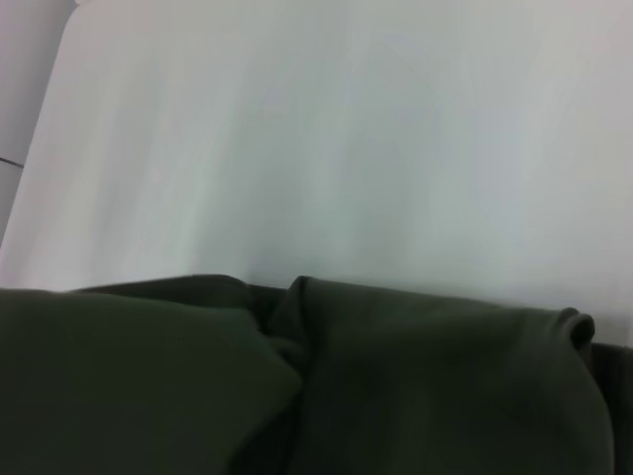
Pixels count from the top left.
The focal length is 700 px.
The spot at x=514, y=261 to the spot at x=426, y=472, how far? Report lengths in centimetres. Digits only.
9.6
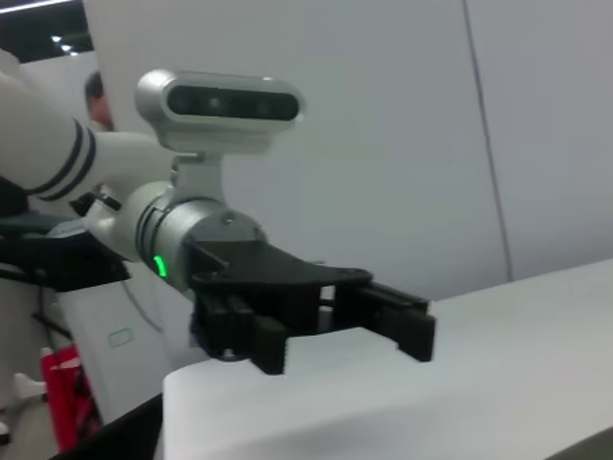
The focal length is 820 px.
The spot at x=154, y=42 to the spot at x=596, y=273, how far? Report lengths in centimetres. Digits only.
52.6
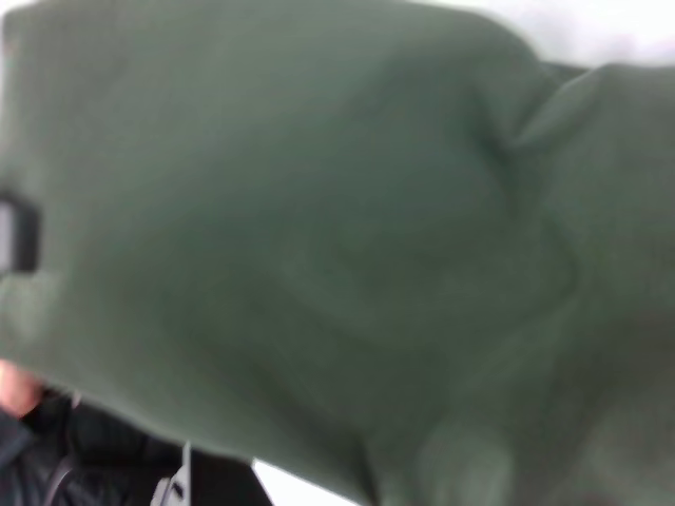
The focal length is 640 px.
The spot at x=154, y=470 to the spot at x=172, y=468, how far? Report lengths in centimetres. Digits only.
5.9
